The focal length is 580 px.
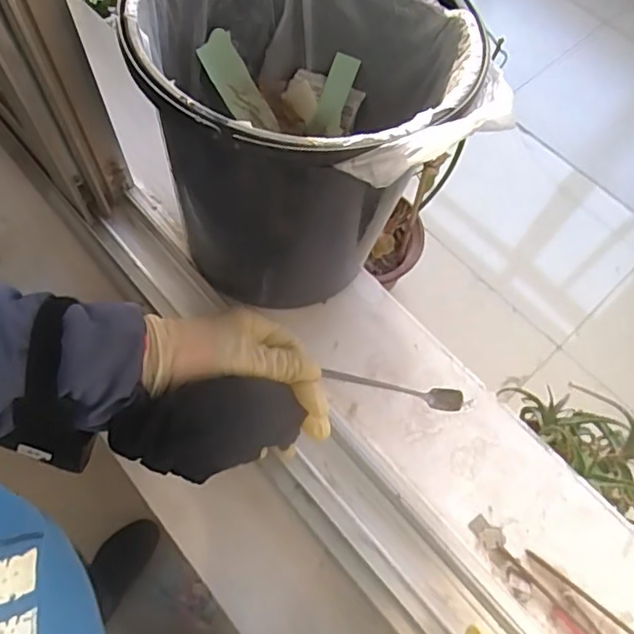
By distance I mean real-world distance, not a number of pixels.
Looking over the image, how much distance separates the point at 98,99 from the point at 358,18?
22.5 centimetres

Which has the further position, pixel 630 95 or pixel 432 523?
pixel 630 95

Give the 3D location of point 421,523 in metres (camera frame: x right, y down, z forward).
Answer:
(0.080, 0.157, 0.470)

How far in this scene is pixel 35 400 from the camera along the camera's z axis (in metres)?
0.38

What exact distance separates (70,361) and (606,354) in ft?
5.25

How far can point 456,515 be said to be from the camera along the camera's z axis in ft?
1.56

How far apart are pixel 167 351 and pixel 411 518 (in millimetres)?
230

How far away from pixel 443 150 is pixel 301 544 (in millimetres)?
304

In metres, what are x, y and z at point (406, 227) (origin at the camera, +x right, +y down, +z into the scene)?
(0.181, -0.185, 1.174)

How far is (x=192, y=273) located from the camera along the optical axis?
1.742ft

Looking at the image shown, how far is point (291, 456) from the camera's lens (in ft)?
1.47

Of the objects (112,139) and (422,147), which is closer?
(422,147)

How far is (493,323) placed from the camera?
1.41 m

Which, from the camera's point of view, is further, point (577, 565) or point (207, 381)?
point (577, 565)

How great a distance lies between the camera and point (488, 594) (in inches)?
17.94

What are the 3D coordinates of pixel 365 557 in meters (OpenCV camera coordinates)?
(0.034, 0.174, 0.446)

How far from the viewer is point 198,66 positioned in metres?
0.42

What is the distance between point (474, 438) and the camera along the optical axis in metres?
0.51

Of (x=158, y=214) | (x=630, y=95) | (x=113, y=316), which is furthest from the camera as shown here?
(x=630, y=95)

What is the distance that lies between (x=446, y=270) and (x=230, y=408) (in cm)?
112.8

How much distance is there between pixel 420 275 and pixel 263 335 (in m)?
1.03

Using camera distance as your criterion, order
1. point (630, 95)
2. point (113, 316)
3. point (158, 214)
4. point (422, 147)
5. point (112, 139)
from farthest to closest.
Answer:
point (630, 95), point (158, 214), point (112, 139), point (113, 316), point (422, 147)

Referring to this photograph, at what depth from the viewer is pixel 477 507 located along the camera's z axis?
480 millimetres
